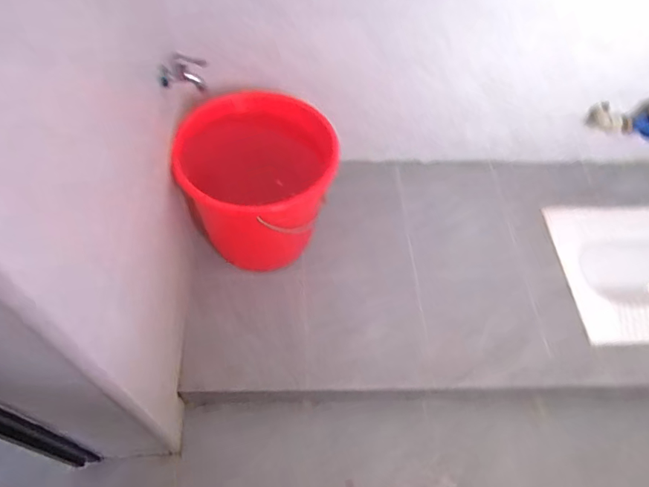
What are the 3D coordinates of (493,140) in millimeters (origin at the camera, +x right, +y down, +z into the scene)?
(519, -318, 1505)

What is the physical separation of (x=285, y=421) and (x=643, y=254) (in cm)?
118.9

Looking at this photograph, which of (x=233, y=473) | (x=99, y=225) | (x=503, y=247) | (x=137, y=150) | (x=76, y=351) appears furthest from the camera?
(x=503, y=247)

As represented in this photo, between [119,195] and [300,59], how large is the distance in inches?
29.21

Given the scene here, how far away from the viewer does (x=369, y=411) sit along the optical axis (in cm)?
120.9

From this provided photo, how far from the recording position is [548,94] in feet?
4.61

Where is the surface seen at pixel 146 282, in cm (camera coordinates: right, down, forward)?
(-31.6, 7.0, 83.2)

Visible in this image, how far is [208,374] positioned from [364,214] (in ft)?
1.91

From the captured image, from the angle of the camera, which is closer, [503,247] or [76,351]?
[76,351]

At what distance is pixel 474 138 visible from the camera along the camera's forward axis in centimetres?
149.8

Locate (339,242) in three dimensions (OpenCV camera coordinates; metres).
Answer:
(0.039, -0.002, 1.293)

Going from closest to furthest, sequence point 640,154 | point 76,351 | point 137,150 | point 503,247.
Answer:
point 76,351 → point 137,150 → point 503,247 → point 640,154

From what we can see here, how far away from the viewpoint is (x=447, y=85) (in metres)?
1.39

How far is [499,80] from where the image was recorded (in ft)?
4.50

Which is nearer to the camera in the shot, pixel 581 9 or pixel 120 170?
pixel 120 170

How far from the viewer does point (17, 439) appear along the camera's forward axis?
2.762 feet

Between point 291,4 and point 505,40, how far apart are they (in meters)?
0.57

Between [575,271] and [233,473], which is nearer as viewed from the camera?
[233,473]

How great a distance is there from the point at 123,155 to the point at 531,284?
115.3 cm

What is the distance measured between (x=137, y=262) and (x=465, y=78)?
1.04 metres

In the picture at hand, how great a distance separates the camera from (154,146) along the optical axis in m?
0.86

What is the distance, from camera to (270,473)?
1.13 m

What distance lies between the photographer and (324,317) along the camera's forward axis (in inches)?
48.19
